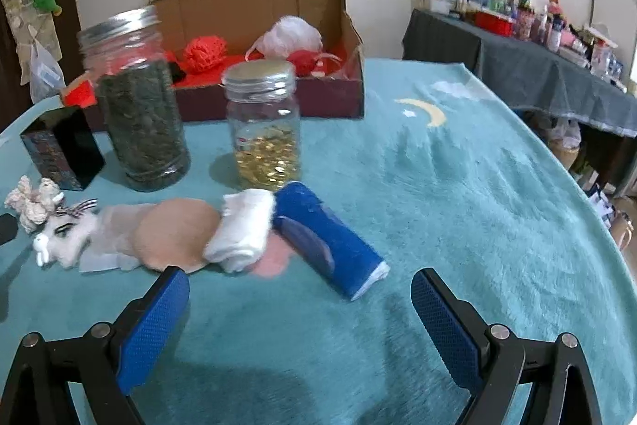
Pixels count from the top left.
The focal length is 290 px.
The estimated depth of the white rolled cloth located at (245, 228) from the camera is thirteen centimetres.
The camera sees the blue rolled cloth located at (329, 242) at a depth of thirteen centimetres.
The blue rolled cloth located at (329, 242) is approximately three centimetres in width.
